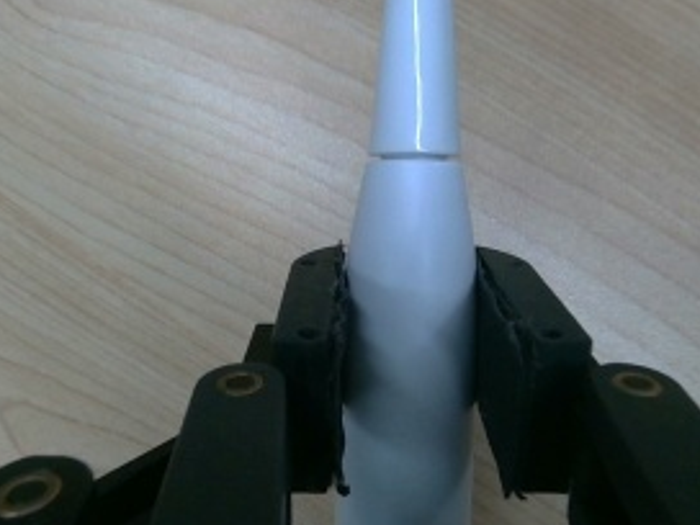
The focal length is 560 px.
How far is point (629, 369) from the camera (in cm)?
7.2
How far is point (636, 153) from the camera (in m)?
0.136
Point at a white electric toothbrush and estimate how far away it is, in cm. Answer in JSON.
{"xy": [407, 207], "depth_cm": 8.7}
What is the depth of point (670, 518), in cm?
5.0
